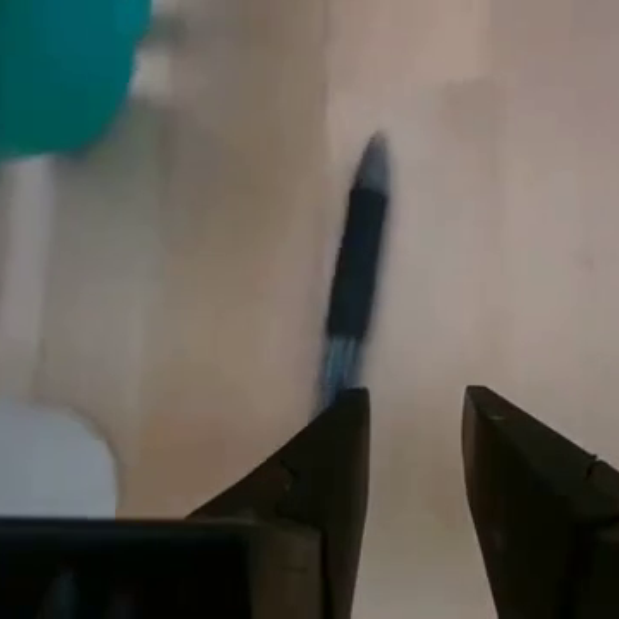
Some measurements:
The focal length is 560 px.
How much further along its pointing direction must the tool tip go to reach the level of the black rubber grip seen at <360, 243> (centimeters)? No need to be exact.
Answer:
About 5 centimeters.
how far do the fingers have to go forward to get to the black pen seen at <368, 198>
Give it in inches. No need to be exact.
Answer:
About 2 inches.
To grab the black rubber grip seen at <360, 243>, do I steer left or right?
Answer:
Left.
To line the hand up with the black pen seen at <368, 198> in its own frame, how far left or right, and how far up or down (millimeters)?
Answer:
Left by 10 millimeters, up by 33 millimeters.
